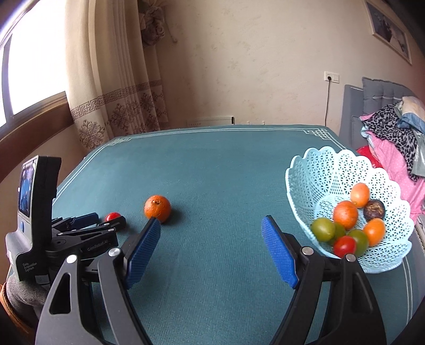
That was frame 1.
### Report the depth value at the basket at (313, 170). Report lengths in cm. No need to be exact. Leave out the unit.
22

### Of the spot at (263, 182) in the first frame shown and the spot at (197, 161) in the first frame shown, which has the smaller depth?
spot at (263, 182) in the first frame shown

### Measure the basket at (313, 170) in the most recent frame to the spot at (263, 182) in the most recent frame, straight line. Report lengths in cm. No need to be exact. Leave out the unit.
9

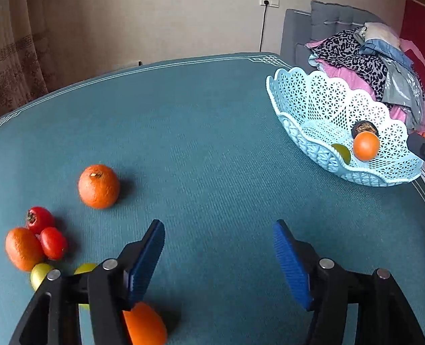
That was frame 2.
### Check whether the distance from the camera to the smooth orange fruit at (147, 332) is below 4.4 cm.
nope

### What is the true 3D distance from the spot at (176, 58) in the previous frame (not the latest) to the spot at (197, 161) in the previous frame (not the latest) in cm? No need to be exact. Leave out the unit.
126

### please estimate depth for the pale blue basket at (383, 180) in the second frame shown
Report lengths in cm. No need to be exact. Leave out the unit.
12

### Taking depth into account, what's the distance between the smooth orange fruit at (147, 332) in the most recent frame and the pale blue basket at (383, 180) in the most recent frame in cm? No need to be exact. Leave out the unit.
19

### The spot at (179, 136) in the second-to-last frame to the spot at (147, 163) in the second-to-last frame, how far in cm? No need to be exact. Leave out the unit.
14

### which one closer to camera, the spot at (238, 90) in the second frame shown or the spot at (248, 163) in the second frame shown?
spot at (248, 163) in the second frame shown

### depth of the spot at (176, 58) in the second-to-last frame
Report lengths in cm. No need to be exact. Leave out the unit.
110

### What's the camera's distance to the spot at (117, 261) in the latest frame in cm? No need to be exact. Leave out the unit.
7

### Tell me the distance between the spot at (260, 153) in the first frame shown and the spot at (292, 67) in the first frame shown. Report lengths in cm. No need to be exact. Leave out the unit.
125

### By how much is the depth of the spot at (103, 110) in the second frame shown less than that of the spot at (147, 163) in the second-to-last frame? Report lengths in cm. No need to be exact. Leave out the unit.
8

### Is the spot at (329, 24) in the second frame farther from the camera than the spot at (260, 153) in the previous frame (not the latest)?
yep

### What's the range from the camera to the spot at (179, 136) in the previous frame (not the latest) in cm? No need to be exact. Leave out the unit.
46

